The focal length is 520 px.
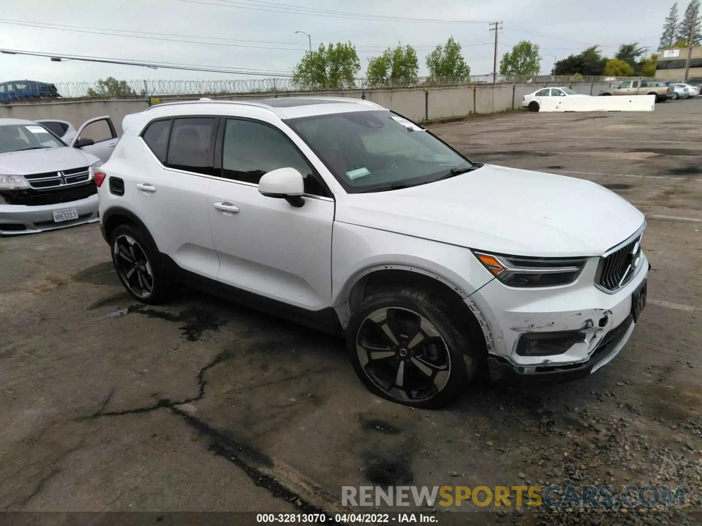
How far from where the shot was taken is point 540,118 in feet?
96.4

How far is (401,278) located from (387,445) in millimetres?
939

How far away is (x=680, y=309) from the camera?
4355 mm

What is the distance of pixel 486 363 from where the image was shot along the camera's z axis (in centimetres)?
286

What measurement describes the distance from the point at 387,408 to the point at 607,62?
3579 inches

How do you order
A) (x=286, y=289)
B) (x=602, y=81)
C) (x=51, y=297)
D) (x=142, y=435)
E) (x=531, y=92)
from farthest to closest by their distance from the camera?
(x=602, y=81), (x=531, y=92), (x=51, y=297), (x=286, y=289), (x=142, y=435)

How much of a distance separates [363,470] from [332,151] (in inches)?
79.5

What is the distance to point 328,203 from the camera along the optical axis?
3.28 metres

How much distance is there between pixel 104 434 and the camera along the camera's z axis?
310 cm

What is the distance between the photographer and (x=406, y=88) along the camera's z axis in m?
29.2

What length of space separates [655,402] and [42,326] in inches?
190

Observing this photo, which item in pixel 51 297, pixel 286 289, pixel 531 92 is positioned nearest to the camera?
pixel 286 289

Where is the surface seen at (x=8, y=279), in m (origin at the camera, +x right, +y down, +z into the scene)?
(-3.90, 0.19, 5.98)

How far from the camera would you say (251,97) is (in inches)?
864

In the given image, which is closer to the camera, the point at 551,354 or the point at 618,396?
the point at 551,354

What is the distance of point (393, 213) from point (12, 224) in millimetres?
7158

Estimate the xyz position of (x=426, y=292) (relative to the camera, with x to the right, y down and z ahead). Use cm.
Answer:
(43, 16, 296)

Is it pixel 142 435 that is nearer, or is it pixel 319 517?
pixel 319 517

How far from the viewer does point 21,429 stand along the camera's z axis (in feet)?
10.5

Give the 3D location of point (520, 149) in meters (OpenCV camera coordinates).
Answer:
(4.97, -3.34, 15.37)

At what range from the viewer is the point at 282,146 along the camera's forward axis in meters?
3.61

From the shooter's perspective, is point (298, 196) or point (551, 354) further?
point (298, 196)

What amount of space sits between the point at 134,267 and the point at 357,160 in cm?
259
